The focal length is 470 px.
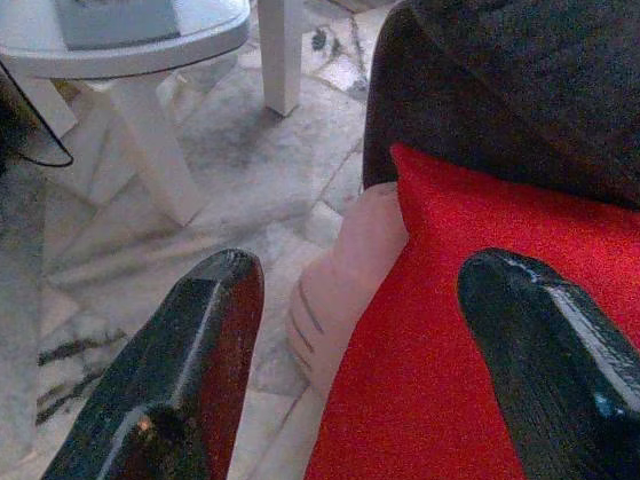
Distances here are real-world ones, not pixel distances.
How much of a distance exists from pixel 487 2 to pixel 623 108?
94 mm

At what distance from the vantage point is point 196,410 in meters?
0.061

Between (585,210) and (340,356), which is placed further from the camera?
(340,356)

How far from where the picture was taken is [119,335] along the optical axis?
28.12 inches

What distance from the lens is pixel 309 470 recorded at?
51.5 centimetres

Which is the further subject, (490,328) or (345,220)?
(345,220)

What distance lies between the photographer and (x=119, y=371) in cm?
6.4

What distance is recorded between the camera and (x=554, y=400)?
66 mm

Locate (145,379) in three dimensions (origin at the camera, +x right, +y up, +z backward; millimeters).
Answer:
(-23, -18, -61)

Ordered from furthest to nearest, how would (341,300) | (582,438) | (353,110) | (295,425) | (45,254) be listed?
(353,110) → (45,254) → (295,425) → (341,300) → (582,438)

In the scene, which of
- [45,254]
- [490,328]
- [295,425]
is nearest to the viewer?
[490,328]

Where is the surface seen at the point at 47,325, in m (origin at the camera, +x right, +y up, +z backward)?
(-0.414, -0.131, -0.714)

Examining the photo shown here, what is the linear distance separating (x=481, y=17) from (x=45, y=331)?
0.730 metres

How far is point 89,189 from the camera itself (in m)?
0.811

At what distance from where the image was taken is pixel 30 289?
29.09 inches

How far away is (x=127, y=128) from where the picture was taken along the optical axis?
1.649ft

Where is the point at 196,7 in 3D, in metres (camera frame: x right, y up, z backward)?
(-0.112, 0.212, -0.423)

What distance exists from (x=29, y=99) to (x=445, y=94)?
28.02 inches

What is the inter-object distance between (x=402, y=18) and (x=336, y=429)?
1.225 feet

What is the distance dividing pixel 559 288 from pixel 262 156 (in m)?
0.796

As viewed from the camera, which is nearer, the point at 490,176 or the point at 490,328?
the point at 490,328

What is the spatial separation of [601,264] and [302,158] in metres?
0.609

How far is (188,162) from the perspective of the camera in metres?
0.832
